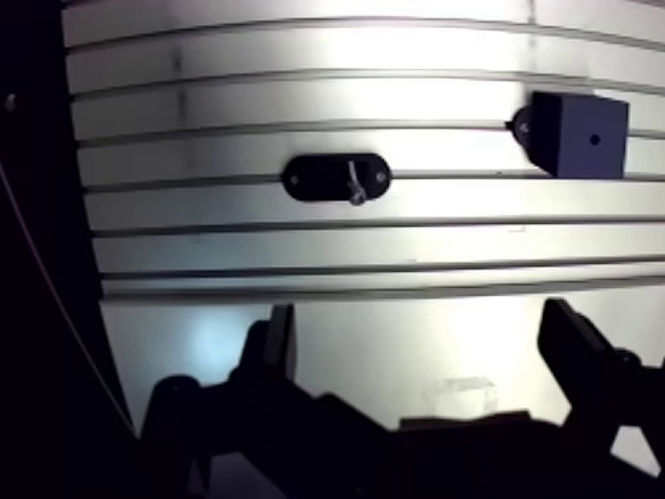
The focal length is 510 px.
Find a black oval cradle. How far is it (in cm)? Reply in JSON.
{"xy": [307, 179], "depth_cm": 48.1}
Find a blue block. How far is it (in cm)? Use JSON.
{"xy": [579, 132], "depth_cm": 40.6}
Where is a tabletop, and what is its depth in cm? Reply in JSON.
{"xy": [434, 252], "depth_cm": 52.5}
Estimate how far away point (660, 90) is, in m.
0.46
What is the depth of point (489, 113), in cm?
47.0
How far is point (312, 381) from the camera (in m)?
0.57
